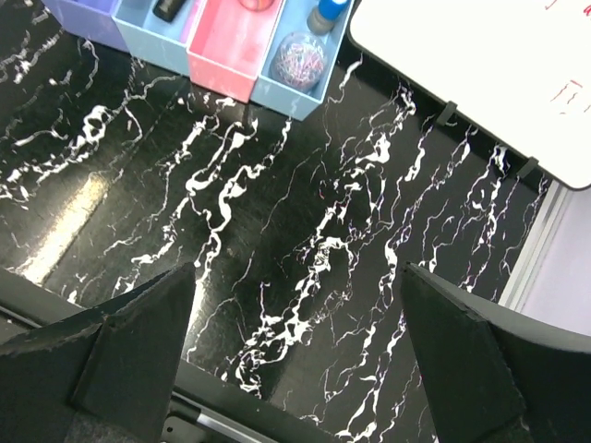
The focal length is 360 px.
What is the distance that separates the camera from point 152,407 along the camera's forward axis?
0.108 m

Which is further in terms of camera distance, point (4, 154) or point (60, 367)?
point (4, 154)

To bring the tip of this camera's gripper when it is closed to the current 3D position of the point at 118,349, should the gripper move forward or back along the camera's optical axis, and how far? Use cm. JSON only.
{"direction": "back", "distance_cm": 6.1}

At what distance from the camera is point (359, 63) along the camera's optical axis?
48.1 centimetres

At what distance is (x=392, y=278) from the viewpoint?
477 millimetres

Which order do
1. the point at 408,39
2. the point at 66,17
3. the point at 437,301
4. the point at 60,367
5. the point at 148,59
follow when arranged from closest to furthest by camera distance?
the point at 60,367
the point at 437,301
the point at 66,17
the point at 148,59
the point at 408,39

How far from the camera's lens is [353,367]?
0.459 metres

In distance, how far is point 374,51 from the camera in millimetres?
450

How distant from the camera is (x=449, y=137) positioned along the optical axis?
1.661 feet

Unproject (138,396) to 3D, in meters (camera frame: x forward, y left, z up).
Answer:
(0.098, 0.044, -0.047)

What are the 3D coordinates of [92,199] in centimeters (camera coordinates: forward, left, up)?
(40.0, 23.0, 2.9)

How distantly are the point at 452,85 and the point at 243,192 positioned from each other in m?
0.300

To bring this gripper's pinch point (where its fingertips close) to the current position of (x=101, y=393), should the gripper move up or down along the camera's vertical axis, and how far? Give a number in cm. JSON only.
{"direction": "down", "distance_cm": 1.8}

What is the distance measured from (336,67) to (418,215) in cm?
22.5

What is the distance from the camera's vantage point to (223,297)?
1.400ft

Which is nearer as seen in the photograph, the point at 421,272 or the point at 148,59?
the point at 421,272

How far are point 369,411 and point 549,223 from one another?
38.7 cm

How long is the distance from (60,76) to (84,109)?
0.144 ft

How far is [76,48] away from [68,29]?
0.019 meters

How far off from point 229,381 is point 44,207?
0.284 meters

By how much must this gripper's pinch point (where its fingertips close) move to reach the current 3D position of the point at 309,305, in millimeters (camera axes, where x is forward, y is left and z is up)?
(300, -15, -81)

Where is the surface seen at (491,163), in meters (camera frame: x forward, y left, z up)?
(0.520, -0.279, 0.089)

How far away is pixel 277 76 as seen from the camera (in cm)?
41.3

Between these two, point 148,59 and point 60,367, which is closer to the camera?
point 60,367

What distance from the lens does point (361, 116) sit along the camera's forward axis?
1.568ft

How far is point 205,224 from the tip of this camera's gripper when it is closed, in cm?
29.8

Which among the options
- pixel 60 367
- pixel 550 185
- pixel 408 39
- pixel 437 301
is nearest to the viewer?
pixel 60 367
